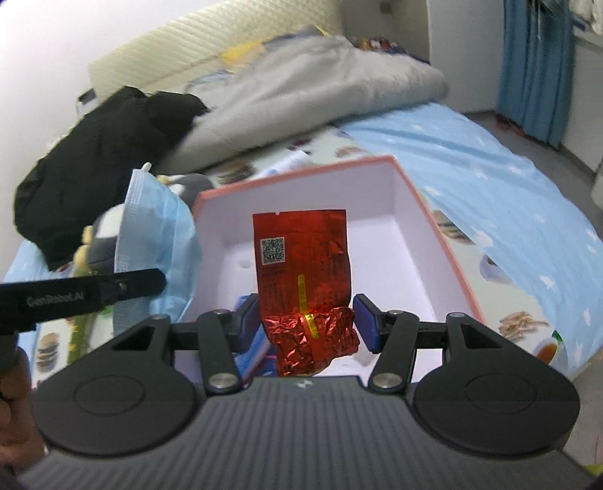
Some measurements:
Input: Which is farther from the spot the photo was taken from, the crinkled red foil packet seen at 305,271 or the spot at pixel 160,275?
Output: The spot at pixel 160,275
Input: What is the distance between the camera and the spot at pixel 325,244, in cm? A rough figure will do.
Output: 14 cm
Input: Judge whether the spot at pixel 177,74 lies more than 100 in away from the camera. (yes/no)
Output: No
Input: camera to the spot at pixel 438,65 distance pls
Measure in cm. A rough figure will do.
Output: 143 cm
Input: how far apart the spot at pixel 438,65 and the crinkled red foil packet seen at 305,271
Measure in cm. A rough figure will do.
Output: 192 cm
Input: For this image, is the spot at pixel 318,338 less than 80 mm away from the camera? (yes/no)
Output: No
